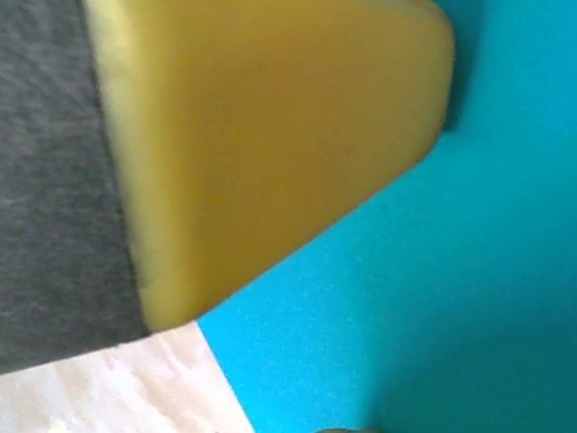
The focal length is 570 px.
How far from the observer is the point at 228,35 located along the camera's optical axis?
1.71 inches

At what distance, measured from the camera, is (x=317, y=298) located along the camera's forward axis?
3.64 inches

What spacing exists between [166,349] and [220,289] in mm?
85

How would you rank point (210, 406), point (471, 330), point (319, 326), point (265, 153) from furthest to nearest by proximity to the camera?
1. point (210, 406)
2. point (319, 326)
3. point (471, 330)
4. point (265, 153)

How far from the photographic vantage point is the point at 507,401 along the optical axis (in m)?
0.070

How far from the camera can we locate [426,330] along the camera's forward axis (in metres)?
0.078

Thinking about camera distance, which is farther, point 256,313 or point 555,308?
point 256,313

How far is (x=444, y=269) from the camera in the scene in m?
0.074

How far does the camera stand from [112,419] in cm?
16.2

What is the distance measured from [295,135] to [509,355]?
0.041m

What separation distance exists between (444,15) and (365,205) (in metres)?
0.029

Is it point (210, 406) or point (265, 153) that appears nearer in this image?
point (265, 153)

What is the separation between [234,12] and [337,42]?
0.43 inches

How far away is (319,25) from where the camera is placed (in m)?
0.048

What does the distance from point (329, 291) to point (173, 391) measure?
6.3 cm

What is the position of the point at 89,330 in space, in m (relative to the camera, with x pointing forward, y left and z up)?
(0.055, 0.019, -0.011)

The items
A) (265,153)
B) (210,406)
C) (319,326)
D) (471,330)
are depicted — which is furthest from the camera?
(210,406)

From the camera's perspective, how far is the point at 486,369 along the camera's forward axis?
7.2 centimetres

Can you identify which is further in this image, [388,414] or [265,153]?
[388,414]

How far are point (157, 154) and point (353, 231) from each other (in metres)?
0.044

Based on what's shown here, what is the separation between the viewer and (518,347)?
68mm

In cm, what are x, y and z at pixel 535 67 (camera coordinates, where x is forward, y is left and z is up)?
(6.0, -2.7, 1.6)

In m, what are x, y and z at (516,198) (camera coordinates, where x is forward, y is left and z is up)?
(0.065, -0.027, 0.002)
